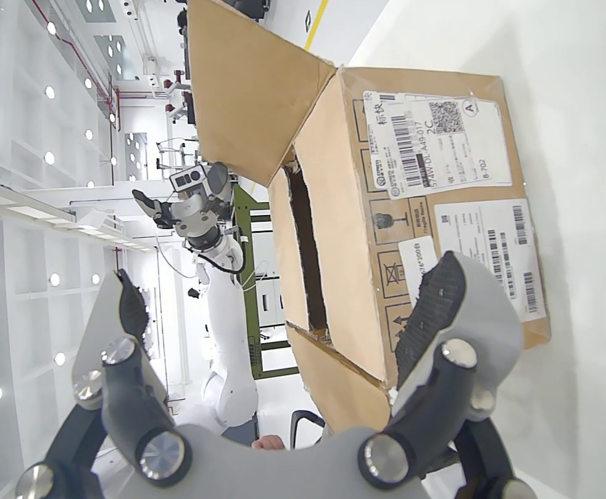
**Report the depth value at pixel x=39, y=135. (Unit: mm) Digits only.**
4520

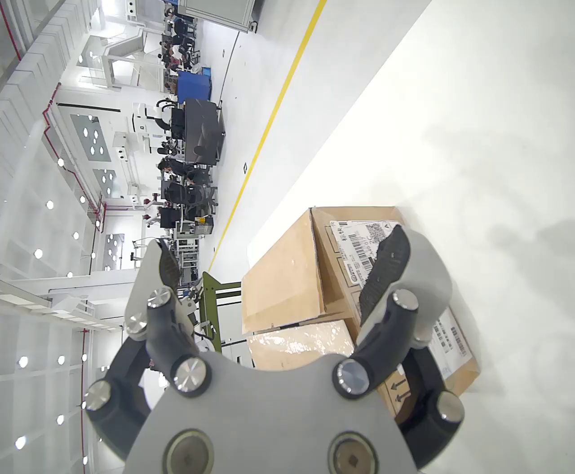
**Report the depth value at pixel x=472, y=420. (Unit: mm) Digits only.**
229

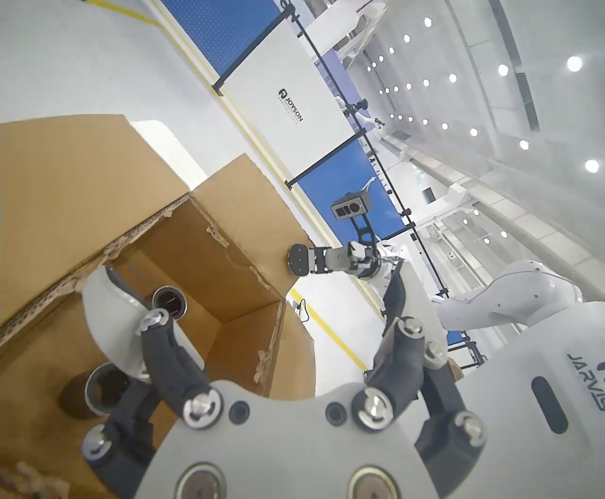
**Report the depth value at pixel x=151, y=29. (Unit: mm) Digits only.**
2033

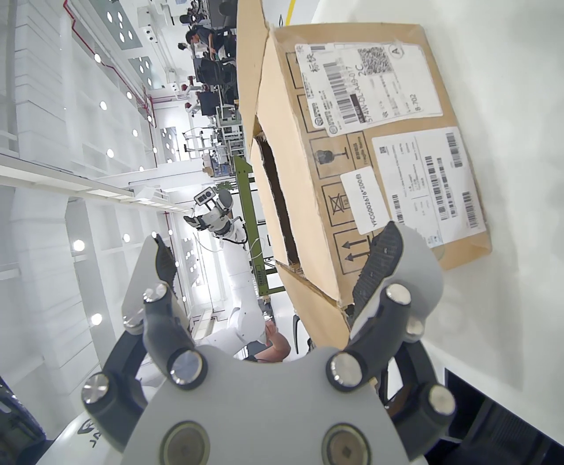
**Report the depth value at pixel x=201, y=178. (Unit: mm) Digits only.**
6066

